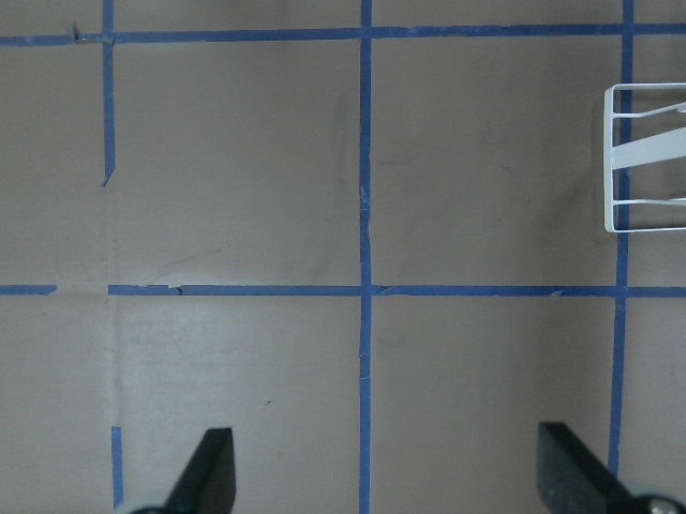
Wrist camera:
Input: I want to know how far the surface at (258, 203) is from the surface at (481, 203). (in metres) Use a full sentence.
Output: As the crow flies, the surface at (258, 203) to the surface at (481, 203) is 0.209 m.
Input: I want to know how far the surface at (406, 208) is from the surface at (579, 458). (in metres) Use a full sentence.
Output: As the crow flies, the surface at (406, 208) to the surface at (579, 458) is 0.358 m.
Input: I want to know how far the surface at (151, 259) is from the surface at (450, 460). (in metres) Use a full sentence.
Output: As the crow flies, the surface at (151, 259) to the surface at (450, 460) is 0.348 m.
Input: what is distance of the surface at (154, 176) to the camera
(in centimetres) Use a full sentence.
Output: The surface at (154, 176) lies at roughly 47.4 cm from the camera.
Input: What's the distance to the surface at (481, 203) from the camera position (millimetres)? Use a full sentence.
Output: The depth of the surface at (481, 203) is 463 mm.
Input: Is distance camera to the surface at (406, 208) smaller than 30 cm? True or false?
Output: False
